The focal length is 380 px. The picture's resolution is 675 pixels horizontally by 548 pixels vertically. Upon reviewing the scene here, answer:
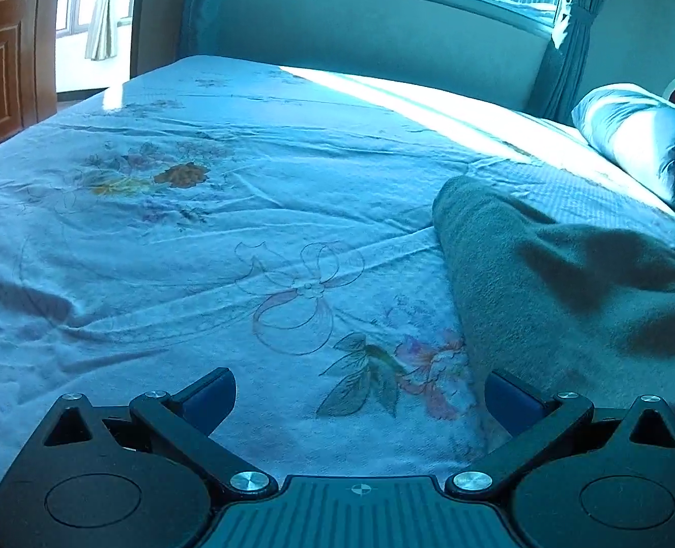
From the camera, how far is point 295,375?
0.615 ft

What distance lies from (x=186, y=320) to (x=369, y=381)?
111mm

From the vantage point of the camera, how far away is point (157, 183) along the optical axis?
361mm

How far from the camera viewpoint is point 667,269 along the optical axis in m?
0.239

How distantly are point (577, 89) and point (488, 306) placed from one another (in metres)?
1.859

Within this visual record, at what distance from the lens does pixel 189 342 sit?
19.7cm

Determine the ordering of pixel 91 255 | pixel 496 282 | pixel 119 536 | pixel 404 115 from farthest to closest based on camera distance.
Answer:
pixel 404 115, pixel 91 255, pixel 496 282, pixel 119 536

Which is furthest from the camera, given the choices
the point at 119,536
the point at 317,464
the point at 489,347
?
the point at 489,347

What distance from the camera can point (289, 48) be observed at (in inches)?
56.92

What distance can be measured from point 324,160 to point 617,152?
932 millimetres

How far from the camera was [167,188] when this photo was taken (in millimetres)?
352

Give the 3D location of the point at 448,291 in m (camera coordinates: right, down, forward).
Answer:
(0.079, 0.012, 0.263)

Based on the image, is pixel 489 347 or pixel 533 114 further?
pixel 533 114

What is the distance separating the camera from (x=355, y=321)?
0.226 m

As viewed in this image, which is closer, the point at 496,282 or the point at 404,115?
the point at 496,282

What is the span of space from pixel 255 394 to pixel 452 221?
0.659 ft

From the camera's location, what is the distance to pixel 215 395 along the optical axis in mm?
118

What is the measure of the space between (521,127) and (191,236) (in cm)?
92.0

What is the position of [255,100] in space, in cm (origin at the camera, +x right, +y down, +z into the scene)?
(-16.2, -33.4, 67.0)

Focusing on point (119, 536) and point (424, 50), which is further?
point (424, 50)

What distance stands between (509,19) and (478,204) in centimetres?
176.6

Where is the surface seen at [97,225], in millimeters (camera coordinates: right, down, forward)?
(-211, -43, 285)

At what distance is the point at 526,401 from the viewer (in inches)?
3.94
